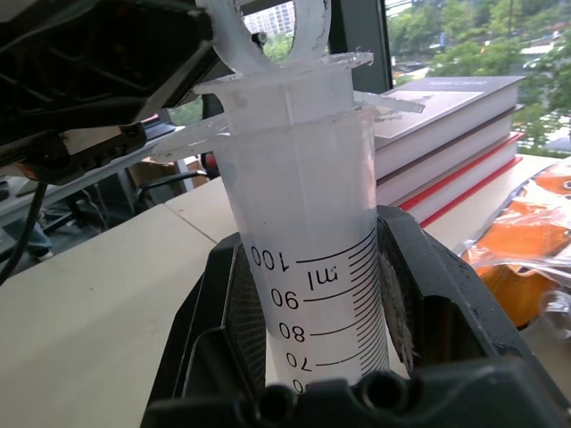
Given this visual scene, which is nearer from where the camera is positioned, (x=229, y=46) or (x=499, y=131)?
(x=229, y=46)

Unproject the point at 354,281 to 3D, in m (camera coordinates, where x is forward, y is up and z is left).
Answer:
(0.077, -0.015, -0.016)

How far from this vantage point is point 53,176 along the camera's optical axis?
11.3 cm

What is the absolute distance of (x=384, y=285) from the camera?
8.4 centimetres

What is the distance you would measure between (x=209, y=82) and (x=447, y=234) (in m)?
0.304

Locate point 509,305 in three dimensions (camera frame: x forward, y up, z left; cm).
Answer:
(19.5, -5.1, -12.6)

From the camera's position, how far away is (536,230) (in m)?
0.220

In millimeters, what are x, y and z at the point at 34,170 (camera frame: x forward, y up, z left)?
(112, 13, 79)

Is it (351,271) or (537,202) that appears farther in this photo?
(537,202)

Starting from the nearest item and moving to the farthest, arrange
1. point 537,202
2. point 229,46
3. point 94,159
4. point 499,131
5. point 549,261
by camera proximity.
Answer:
point 229,46 < point 94,159 < point 549,261 < point 537,202 < point 499,131

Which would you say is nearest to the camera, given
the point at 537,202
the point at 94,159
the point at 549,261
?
the point at 94,159

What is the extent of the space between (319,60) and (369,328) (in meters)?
0.061

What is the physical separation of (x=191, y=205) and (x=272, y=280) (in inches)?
19.20

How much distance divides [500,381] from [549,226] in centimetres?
21.4

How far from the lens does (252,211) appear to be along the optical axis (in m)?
0.073

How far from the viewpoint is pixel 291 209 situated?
7.0 cm

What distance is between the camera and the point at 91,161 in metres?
0.122

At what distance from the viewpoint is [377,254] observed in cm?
8.4

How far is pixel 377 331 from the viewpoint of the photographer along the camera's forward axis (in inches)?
3.48

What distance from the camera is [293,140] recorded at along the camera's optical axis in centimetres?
6.5

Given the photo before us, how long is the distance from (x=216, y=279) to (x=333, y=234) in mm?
26

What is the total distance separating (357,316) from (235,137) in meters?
0.048

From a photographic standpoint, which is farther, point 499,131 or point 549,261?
point 499,131
